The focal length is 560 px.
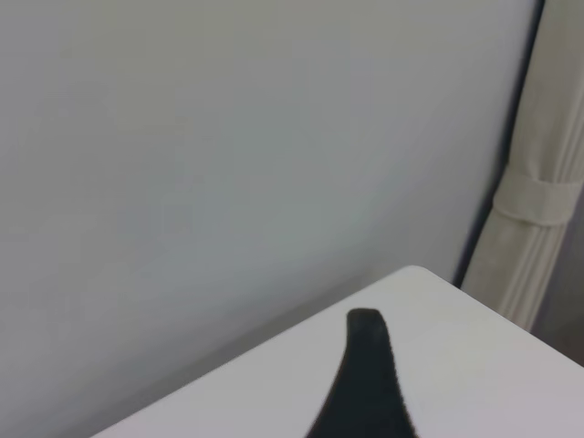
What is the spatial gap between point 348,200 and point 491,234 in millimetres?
586

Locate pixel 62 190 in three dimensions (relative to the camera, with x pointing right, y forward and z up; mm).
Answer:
(-218, 520, 33)

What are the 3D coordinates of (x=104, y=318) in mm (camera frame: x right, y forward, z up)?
(-218, 634, -104)

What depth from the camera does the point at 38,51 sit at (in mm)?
450

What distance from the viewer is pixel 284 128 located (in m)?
0.69

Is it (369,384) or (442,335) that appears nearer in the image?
(369,384)

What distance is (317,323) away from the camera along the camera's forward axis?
825 mm

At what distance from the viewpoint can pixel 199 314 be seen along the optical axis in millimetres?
748

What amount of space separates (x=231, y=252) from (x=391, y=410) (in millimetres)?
655

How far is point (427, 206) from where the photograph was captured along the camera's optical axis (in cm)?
107.7

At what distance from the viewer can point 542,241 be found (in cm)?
127.9

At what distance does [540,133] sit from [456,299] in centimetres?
43.7

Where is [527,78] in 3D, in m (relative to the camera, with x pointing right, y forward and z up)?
(0.448, 1.101, 0.287)

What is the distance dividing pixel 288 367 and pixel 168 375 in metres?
0.16

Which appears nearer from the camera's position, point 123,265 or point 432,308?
point 123,265

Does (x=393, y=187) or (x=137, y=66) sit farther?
(x=393, y=187)

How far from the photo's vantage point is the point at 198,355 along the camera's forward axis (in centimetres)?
78.7

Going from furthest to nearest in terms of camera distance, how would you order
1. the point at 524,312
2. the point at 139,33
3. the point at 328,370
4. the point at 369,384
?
the point at 524,312 > the point at 328,370 > the point at 139,33 > the point at 369,384

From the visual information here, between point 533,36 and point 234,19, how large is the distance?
0.71 metres

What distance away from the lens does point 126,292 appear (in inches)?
25.10

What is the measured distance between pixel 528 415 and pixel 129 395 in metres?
0.51

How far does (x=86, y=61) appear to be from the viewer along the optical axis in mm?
480

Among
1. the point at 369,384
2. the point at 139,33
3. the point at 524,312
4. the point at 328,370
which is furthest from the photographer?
the point at 524,312
